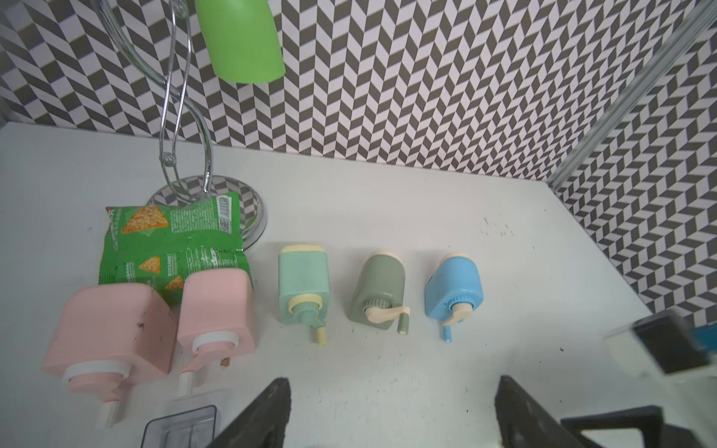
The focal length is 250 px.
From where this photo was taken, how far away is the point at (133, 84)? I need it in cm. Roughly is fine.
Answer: 39 cm
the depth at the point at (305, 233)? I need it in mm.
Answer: 418 mm
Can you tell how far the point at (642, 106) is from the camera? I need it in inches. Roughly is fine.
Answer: 24 in
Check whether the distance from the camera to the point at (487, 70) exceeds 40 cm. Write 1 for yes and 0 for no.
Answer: 1
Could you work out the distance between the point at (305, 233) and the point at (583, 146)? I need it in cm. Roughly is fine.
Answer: 80 cm
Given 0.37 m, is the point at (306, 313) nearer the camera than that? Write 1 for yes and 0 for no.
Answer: 1
